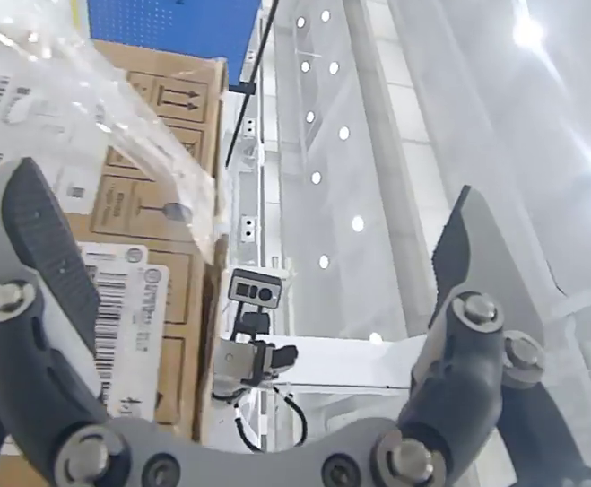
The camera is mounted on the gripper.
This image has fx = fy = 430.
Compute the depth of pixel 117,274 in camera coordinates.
19.5 centimetres

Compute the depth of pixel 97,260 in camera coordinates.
19.4 centimetres

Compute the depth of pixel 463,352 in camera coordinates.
8.4 centimetres

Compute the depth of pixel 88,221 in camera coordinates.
19.7 centimetres

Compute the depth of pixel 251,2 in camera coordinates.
207.3 centimetres

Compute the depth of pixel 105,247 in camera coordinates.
19.6 centimetres

